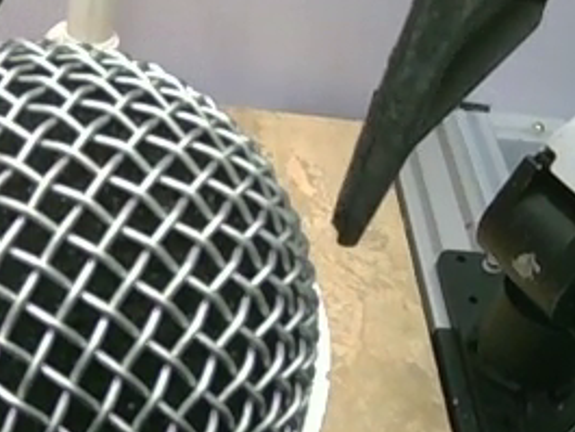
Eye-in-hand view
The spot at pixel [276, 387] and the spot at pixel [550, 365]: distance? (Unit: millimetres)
About 519 mm
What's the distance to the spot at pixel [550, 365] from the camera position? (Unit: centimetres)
About 56.8 cm
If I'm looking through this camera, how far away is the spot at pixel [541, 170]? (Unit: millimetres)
About 526 mm
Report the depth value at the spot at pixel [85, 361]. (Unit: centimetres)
About 6.5 cm
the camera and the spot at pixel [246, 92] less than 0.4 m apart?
No
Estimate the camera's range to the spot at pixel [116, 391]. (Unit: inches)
About 2.6 in
